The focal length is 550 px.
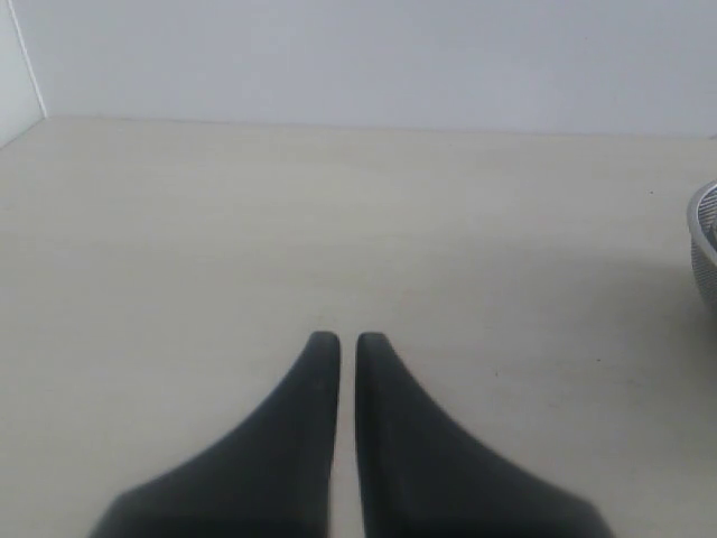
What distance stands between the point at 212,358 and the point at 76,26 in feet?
1.586

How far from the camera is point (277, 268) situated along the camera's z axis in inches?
17.38

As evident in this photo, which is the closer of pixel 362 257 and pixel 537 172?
pixel 362 257

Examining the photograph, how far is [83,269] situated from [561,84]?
522 mm

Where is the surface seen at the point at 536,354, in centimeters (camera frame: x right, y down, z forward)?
(11.8, 7.2, 36.2)

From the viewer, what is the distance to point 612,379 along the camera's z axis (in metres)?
0.345

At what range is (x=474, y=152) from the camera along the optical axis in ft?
2.035

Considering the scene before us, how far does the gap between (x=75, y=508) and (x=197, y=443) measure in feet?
0.210

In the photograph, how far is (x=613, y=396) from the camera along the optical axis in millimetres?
334

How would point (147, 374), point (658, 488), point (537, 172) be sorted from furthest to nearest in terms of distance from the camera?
1. point (537, 172)
2. point (147, 374)
3. point (658, 488)

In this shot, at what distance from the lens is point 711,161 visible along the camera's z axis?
59.6cm

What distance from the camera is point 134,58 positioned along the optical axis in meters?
0.655

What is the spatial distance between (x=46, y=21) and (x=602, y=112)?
2.118 ft

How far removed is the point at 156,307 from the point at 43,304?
0.275ft

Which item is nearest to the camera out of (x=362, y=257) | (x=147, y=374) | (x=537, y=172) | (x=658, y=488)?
(x=658, y=488)

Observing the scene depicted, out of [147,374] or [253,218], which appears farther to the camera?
[253,218]

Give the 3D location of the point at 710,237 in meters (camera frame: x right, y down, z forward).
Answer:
(0.222, -0.005, 0.349)

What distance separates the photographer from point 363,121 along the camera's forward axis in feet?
2.210

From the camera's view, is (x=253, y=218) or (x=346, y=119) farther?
(x=346, y=119)

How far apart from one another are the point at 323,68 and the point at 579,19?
0.917 ft

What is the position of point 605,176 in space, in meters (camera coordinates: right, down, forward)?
(0.255, -0.069, 0.569)

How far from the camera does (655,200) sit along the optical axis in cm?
52.9

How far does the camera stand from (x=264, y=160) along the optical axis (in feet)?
1.988
